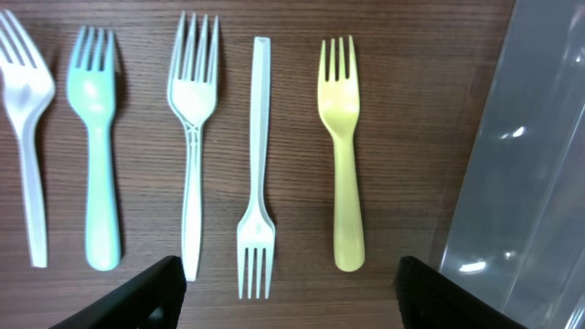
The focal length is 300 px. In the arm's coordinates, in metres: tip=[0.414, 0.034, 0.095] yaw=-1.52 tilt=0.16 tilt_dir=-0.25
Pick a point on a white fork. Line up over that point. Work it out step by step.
White fork: pixel (29, 83)
Going straight down, the gripper lands at: (284, 168)
Gap right in the picture ≈ -0.149 m
Gap up in the picture ≈ 0.054 m
Picture right, in the arm's axes = (cos(yaw), sin(yaw)) = (cos(-1.52), sin(-1.52)) = (0.051, -0.999)
Picture up, in the arm's axes = (-sin(yaw), cos(yaw)) = (0.999, 0.051)
Move = gap right × picture right + gap up × picture up = -0.149 × (0.051, -0.999) + 0.054 × (0.999, 0.051) = (0.046, 0.152) m
Goal = tip + move = (0.414, 0.034) + (0.046, 0.152) = (0.460, 0.186) m
Distance to move = √(0.046² + 0.152²) = 0.159 m
Lined up to begin with (within 0.02 m)? 0.159 ≥ 0.02, so no
